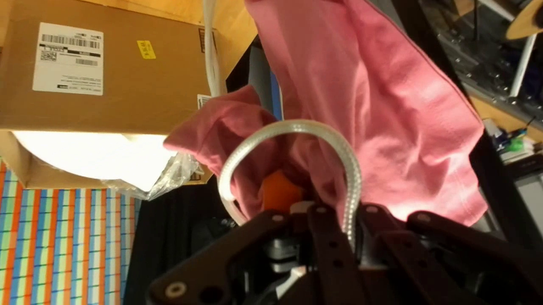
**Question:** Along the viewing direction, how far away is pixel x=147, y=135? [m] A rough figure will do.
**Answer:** 0.63 m.

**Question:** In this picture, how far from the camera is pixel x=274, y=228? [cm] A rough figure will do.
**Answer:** 11 cm.

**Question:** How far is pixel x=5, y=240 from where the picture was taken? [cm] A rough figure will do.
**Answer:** 80 cm.

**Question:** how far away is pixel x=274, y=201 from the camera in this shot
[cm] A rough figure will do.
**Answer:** 15 cm.

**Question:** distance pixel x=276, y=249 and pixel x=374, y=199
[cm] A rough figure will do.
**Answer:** 7 cm.

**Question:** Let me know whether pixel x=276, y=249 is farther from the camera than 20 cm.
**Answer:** No.

